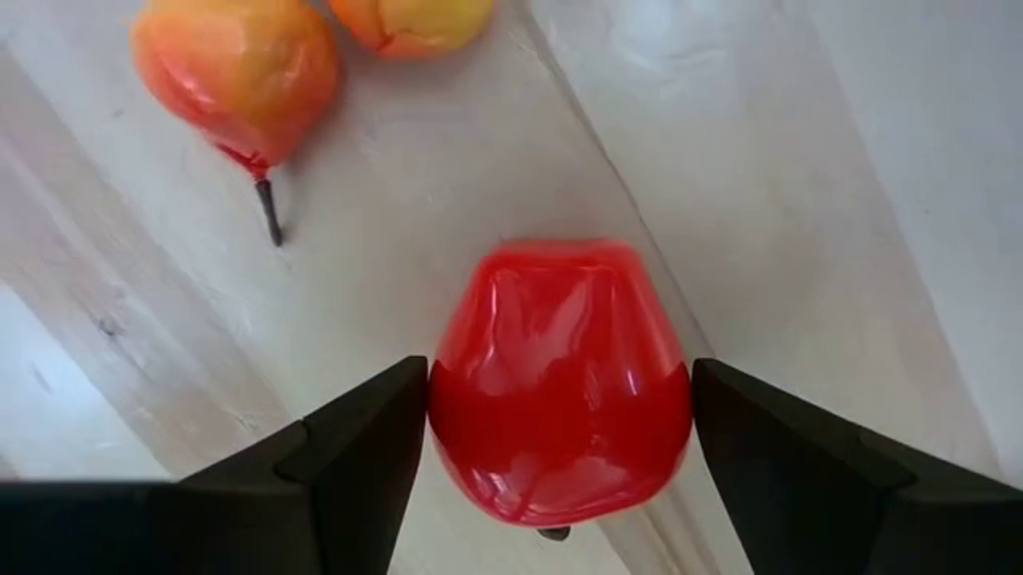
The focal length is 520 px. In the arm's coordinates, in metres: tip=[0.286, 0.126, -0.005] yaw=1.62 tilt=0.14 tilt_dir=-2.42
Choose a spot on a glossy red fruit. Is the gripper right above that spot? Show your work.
Glossy red fruit: at (560, 384)
Spot straight below the gripper: (564, 379)
Error right in the picture ≈ -0.001 m
Error up in the picture ≈ 0.006 m
Picture right, in the arm's axes = (cos(yaw), sin(yaw)) = (cos(1.62), sin(1.62)) = (-0.049, 0.999)
Picture up, in the arm's axes = (-sin(yaw), cos(yaw)) = (-0.999, -0.049)
Move = error right · picture right + error up · picture up = -0.001 · (-0.049, 0.999) + 0.006 · (-0.999, -0.049) = (-0.006, -0.001) m
Goal = tip + move = (0.286, 0.126) + (-0.006, -0.001) = (0.280, 0.125) m
Length of the move = √((-0.006)² + (-0.001)²) = 0.006 m
Lined up (within 0.02 m)? 0.006 < 0.02, so yes
